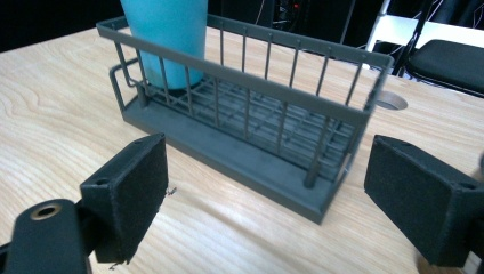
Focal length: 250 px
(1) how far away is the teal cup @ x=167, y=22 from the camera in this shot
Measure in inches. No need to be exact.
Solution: about 8 in
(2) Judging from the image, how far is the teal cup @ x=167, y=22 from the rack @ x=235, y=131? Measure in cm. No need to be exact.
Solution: about 11 cm
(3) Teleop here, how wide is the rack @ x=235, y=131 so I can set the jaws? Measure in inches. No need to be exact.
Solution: about 5 in
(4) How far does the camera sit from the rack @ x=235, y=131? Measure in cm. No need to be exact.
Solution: about 23 cm
